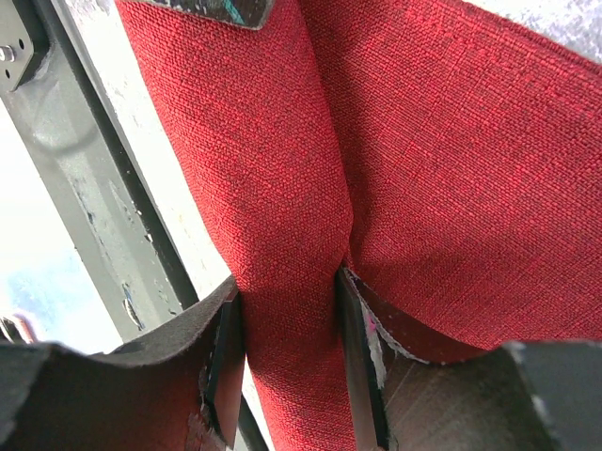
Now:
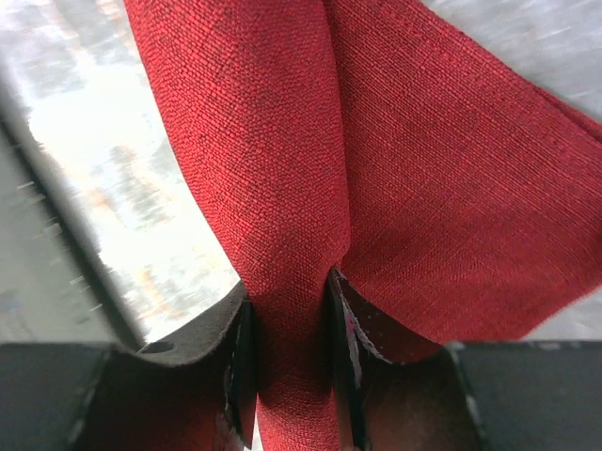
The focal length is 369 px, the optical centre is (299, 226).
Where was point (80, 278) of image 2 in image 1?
[168, 279]
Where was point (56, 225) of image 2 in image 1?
[151, 234]
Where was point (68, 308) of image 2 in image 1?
[161, 303]
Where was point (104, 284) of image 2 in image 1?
[183, 286]
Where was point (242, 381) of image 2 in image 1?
on the gripper
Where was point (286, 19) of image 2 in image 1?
[264, 66]
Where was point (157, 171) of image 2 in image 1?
hidden
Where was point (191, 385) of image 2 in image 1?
on the gripper
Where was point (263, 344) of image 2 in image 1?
moved
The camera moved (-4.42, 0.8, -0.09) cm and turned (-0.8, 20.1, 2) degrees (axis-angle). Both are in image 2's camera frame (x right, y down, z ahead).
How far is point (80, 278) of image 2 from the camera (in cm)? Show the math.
In image 1: (168, 279)
Lens distortion: small
Without the rotation = (168, 279) rotated by (0.8, -20.1, -2) degrees = (-4, 293)
Shift in x = -4 - 80 = -84 px
Pixels from centre = -4 - 299 = -303 px
Depth = (focal length * move right - pixels from centre * move ahead) / shift = (369 * (-4.42) - (-303) * (-0.09)) / (-84) = (-1630.98 - 27.27) / (-84) = -1658.25 / (-84) = 19.7 cm
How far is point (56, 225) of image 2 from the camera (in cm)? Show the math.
In image 1: (151, 234)
Lens distortion: small
Without the rotation = (151, 234) rotated by (0.8, -20.1, -2) degrees = (-32, 239)
Shift in x = -32 - 56 = -88 px
Pixels from centre = -32 - 299 = -331 px
Depth = (focal length * move right - pixels from centre * move ahead) / shift = (369 * (-4.42) - (-331) * (-0.09)) / (-88) = (-1630.98 - 29.79) / (-88) = -1660.77 / (-88) = 18.9 cm
